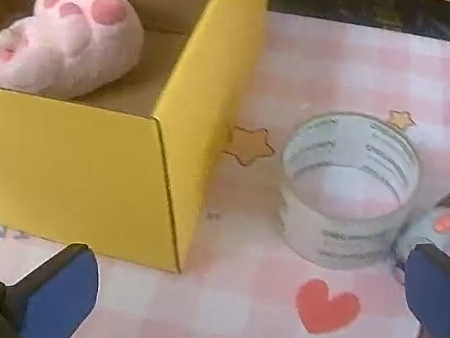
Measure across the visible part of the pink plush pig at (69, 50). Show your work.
Physical size ≈ 7.0 cm
Opposite edges: (32, 13), (104, 86)
Size in pixels = √((104 − 32)² + (86 − 13)²) = 103 px
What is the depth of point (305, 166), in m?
0.369
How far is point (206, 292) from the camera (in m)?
0.308
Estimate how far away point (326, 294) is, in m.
0.308
